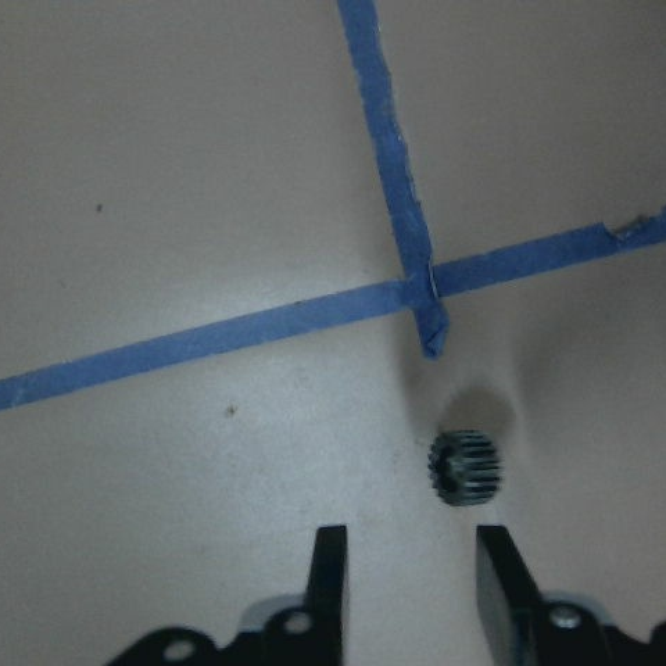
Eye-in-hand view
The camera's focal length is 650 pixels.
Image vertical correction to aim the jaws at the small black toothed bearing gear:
up
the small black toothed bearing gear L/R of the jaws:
right
